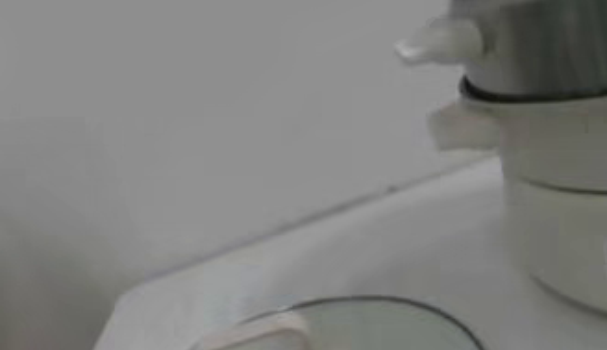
Do you think point column 556, row 43 or point column 428, row 337 is closer to the camera?
Answer: point column 556, row 43
What is the distance between the camera and point column 419, row 219?
Answer: 26.0 in
If I'm looking through this camera, how far away is point column 200, row 308?
Answer: 24.7 in
Tell me if point column 463, row 34 is farther away than point column 563, row 12. Return a boolean.
Answer: true
Need depth of point column 519, row 160 from the camera.
Answer: 16.4 in
How far apart are point column 556, row 43 and point column 463, row 34 in real space, point to point?
Answer: 2.4 in
